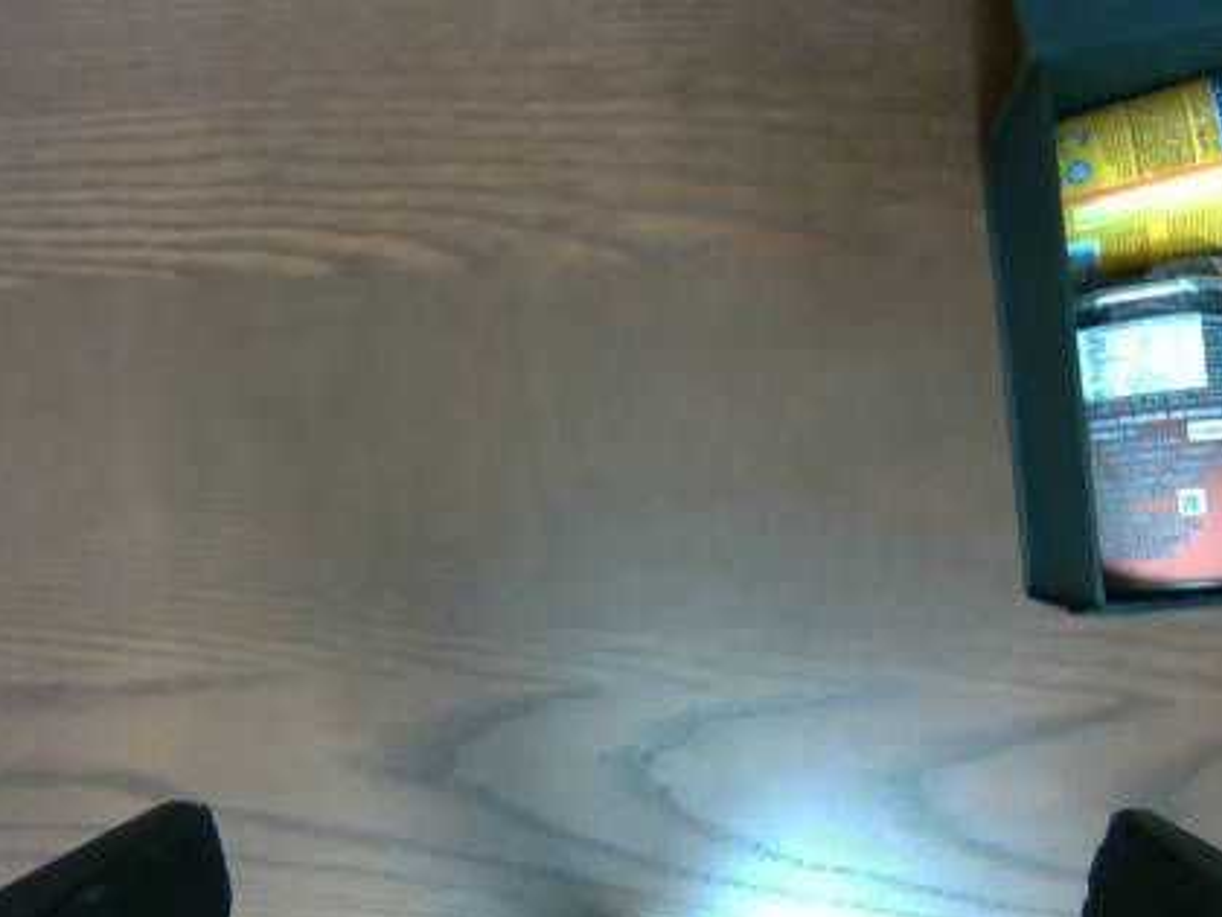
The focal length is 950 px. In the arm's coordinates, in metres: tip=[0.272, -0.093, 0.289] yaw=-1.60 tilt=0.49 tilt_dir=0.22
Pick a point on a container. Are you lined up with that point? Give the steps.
Container: at (1115, 48)
Spot straight below the gripper: (737, 618)
Error right in the picture ≈ 0.122 m
Error up in the picture ≈ 0.190 m
Picture right, in the arm's axes = (cos(yaw), sin(yaw)) = (cos(-1.60), sin(-1.60)) = (-0.029, -1.000)
Picture up, in the arm's axes = (-sin(yaw), cos(yaw)) = (1.000, -0.029)
Move = error right * picture right + error up * picture up = 0.122 * (-0.029, -1.000) + 0.190 * (1.000, -0.029) = (0.186, -0.128) m
Goal = tip + move = (0.272, -0.093) + (0.186, -0.128) = (0.458, -0.221) m
Length of the move = sqrt(0.186^2 + (-0.128)^2) = 0.226 m
Lined up (within 0.02 m)? 0.226 >= 0.02, so no
